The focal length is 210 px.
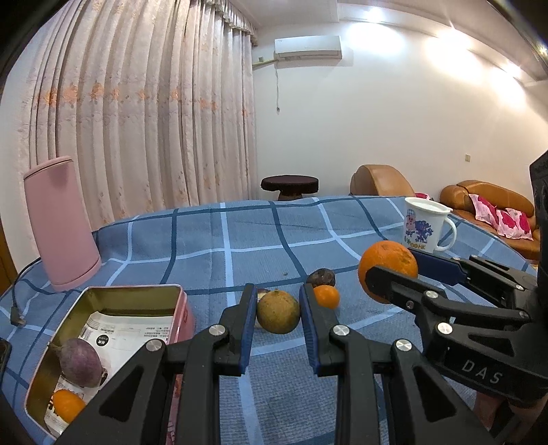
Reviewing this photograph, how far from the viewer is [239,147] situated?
2.152 meters

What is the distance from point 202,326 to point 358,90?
2.772 m

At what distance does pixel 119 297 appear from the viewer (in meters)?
0.198

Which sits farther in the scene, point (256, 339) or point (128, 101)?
point (128, 101)

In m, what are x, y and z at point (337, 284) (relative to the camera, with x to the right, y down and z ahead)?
(0.085, 0.067, 0.275)

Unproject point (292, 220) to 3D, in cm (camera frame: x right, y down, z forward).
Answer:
(3.4, -3.2, 43.2)

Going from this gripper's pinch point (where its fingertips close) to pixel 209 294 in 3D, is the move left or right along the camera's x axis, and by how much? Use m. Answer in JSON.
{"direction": "left", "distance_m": 0.088}

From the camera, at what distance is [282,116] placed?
2.333 metres

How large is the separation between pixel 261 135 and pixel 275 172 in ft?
1.712

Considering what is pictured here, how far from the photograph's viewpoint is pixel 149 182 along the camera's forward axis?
1.121 m

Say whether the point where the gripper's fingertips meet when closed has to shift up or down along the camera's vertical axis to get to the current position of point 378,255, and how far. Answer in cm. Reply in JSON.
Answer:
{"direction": "up", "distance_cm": 2.1}

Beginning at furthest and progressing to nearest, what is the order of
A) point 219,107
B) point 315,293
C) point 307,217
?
1. point 219,107
2. point 307,217
3. point 315,293

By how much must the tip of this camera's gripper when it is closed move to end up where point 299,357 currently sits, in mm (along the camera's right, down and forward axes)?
(22, 80, 44)

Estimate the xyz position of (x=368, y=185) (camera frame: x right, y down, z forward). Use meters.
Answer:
(0.680, -0.374, 1.422)

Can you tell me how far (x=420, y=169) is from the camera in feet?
6.987

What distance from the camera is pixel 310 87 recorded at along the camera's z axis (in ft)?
6.879

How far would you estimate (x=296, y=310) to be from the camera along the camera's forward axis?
4.27 inches

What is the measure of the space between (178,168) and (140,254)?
112.1 centimetres

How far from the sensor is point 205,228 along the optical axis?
1.312ft

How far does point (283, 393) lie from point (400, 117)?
284.6 centimetres

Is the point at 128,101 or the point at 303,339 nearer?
the point at 303,339

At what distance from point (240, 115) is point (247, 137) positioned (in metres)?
0.282

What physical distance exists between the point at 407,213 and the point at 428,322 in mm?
336

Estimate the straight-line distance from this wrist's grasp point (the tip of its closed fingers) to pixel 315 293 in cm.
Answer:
10.4

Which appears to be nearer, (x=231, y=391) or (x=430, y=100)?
(x=231, y=391)

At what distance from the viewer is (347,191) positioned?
2523 millimetres

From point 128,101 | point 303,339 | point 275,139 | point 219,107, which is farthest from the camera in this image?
point 275,139
